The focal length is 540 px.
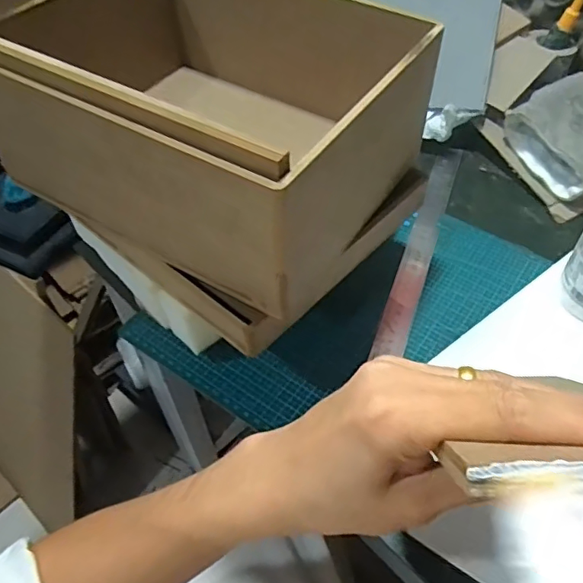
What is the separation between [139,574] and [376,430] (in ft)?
0.56

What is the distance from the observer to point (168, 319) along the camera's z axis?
434 mm

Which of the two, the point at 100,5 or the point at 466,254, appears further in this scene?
the point at 466,254

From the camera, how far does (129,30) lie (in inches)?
18.32

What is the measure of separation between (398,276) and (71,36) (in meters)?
0.33

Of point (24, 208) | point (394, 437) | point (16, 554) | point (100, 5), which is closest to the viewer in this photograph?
point (394, 437)

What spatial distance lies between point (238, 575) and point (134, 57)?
50.1cm

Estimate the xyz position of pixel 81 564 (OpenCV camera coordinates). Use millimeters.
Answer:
(-113, 148, 299)

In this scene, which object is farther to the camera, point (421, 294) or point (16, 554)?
point (421, 294)

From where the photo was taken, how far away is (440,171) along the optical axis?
60.0 cm

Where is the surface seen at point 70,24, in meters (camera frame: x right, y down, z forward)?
(-0.167, -0.202, 0.420)

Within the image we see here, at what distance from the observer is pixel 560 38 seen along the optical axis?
0.64 metres

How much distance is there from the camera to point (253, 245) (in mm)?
301

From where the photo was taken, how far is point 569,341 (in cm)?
46.2

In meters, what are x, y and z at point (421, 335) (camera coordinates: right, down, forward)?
(0.113, 0.038, 0.459)

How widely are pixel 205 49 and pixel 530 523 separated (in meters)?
0.49

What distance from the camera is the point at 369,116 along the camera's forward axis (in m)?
0.32

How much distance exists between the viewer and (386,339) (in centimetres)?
46.2

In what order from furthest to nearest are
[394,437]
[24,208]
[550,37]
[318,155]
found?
1. [550,37]
2. [24,208]
3. [318,155]
4. [394,437]

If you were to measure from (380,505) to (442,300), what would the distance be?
0.30 metres

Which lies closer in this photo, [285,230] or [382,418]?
[382,418]

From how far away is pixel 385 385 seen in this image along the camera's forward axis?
7.88 inches

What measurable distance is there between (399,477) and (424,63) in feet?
0.92
